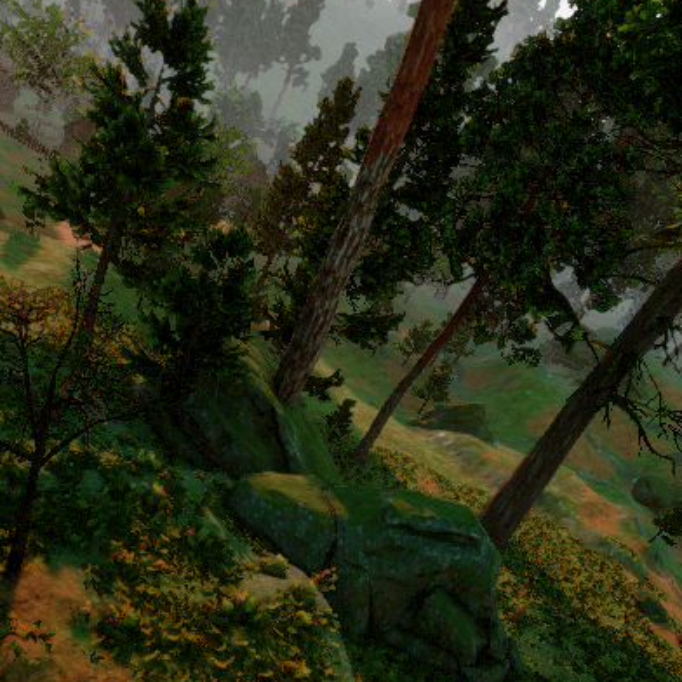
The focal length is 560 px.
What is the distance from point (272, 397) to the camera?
23.1 metres

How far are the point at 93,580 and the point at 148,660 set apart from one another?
1.72 metres

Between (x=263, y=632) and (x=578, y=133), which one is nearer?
(x=263, y=632)

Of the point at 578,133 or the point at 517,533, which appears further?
the point at 517,533

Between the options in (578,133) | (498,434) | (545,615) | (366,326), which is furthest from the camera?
(498,434)

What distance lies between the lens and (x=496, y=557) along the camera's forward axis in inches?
648

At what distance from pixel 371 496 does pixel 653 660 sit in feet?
52.4

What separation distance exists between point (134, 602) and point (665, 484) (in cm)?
5709

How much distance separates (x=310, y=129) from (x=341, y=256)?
1439 inches

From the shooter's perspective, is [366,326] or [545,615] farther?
[366,326]

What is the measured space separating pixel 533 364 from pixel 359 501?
20724 mm

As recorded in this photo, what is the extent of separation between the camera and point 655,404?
2534 inches

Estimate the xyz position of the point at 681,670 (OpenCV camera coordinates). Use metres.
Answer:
(14.54, 14.33, 24.48)

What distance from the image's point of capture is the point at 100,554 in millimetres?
9727

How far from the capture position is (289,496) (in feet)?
51.7

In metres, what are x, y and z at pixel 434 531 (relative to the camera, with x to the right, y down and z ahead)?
(2.63, 5.55, 15.97)

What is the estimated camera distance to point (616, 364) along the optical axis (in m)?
26.9

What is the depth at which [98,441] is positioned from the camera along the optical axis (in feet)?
47.2

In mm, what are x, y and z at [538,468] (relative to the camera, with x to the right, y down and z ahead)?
(10026, 6757, 29519)

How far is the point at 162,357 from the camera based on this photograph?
1317 inches

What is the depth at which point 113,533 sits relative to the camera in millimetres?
10466

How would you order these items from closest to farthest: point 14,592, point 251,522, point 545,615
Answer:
point 14,592 < point 251,522 < point 545,615

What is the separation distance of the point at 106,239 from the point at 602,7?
23.8m
